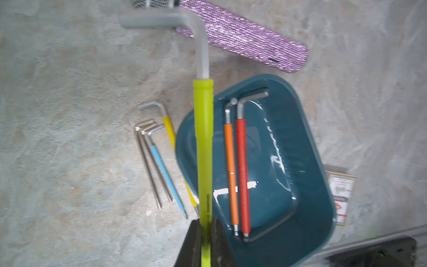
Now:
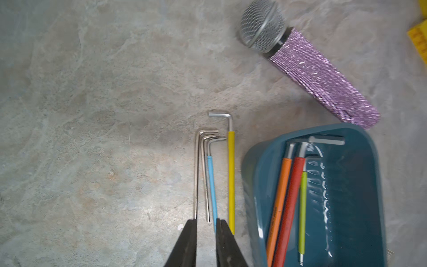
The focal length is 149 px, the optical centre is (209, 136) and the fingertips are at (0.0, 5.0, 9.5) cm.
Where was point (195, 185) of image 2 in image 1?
[149, 175]
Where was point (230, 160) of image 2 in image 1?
[172, 143]
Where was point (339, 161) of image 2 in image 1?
[276, 111]
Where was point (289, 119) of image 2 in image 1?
[222, 85]
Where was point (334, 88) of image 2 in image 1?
[252, 40]
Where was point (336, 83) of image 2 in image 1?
[252, 34]
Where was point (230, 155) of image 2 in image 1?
[172, 139]
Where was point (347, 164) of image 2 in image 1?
[281, 112]
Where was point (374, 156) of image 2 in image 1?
[295, 99]
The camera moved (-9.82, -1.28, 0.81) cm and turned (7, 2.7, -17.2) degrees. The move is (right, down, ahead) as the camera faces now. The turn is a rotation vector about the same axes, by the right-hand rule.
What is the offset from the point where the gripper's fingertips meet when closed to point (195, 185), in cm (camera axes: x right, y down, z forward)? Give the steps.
In image 1: (149, 175)
Lens distortion: small
Without the rotation = (149, 175) rotated by (-7, -2.7, 17.2) degrees = (126, 174)
Shift in x = 126 - 195 = -69 px
Pixels from centre = 126 - 209 = -83 px
Depth = (focal length × move right - pixels from centre × move ahead) / shift = (149 × (-9.82) - (-83) × 0.81) / (-69) = (-1463.18 - (-67.23)) / (-69) = -1395.95 / (-69) = 20.2 cm
Right of the camera ≈ -1.9 cm
Down from the camera ≈ 6.1 cm
Offset = (right, down, depth) - fingertips = (-1.9, 6.1, 20.2) - (0.0, 5.0, 9.5) = (-1.9, 1.1, 10.7) cm
Would the fingertips close on that exact spot? no
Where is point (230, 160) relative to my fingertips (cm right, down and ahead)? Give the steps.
In image 1: (172, 143)
Lens distortion: small
Without the rotation = (172, 143) rotated by (-7, -2.7, 17.2) degrees = (161, 149)
Shift in x = 161 - 230 = -69 px
Pixels from centre = 161 - 209 = -48 px
Depth = (focal length × move right - pixels from centre × move ahead) / shift = (149 × (-9.82) - (-48) × 0.81) / (-69) = (-1463.18 - (-38.88)) / (-69) = -1424.3 / (-69) = 20.6 cm
Right of the camera ≈ 2.8 cm
Down from the camera ≈ 3.0 cm
Offset = (right, down, depth) - fingertips = (2.8, 3.0, 20.6) - (0.0, 5.0, 9.5) = (2.8, -2.0, 11.1) cm
Would the fingertips close on that exact spot? no
